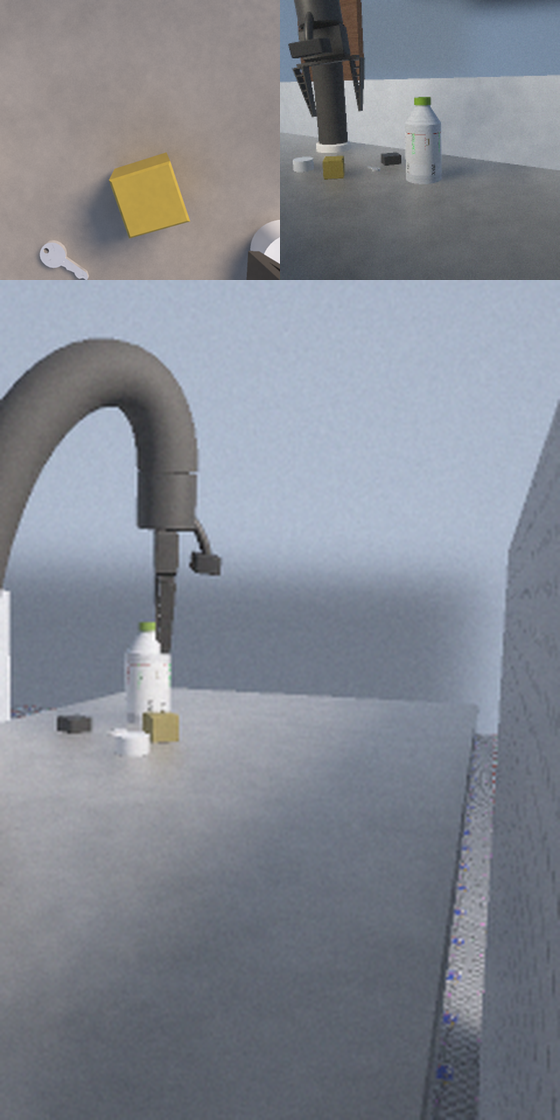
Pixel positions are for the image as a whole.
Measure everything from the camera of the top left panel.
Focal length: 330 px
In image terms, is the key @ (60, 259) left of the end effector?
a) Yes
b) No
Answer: a
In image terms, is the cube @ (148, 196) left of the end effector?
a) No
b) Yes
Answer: a
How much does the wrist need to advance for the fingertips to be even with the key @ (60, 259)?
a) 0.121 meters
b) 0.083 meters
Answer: a
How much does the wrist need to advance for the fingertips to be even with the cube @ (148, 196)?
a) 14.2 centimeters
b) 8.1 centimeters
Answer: b
